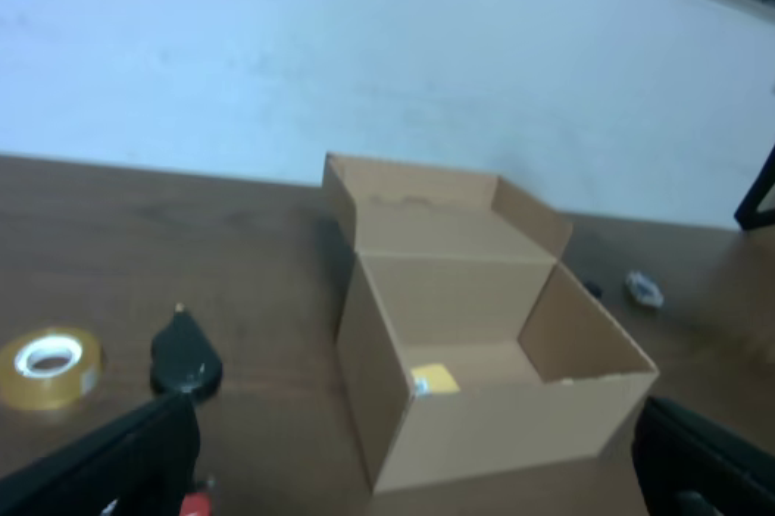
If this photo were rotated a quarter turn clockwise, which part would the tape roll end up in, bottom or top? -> top
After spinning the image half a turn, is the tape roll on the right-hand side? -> yes
